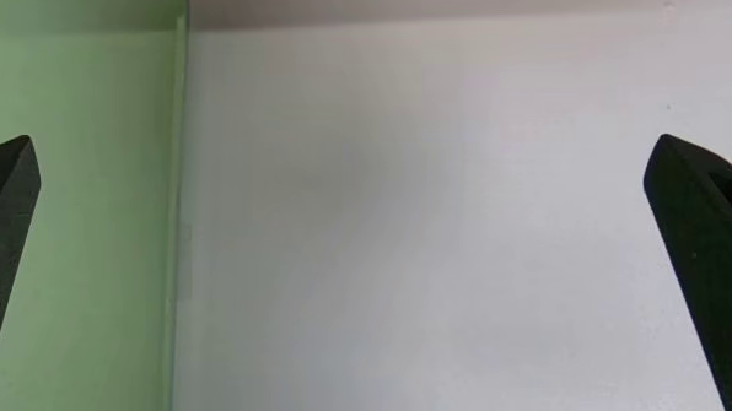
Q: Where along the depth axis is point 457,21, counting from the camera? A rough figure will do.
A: Somewhere near 33 centimeters.
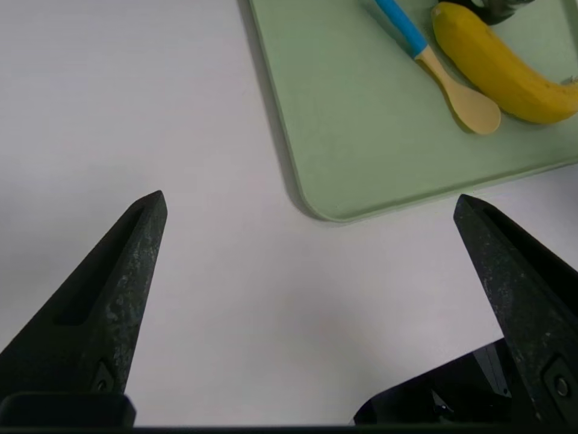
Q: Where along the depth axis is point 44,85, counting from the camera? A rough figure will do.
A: Somewhere near 26 centimeters.
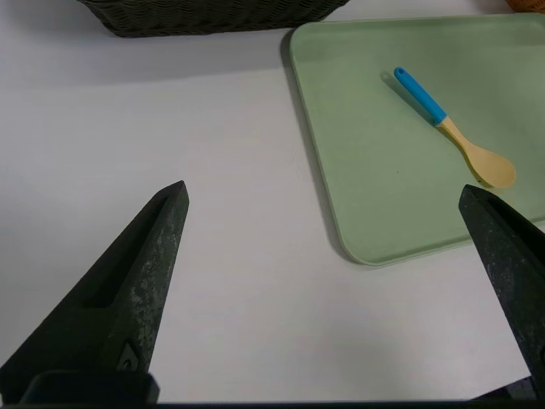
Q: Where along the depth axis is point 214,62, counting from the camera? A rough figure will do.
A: Somewhere near 38 centimeters.
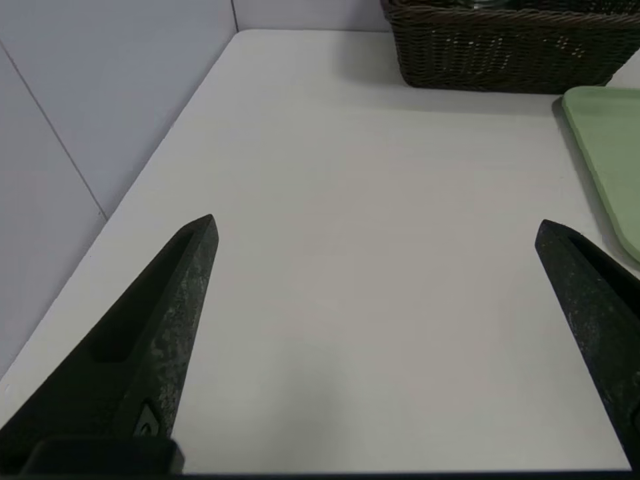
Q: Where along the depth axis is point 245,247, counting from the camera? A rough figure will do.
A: Somewhere near 34 centimeters.
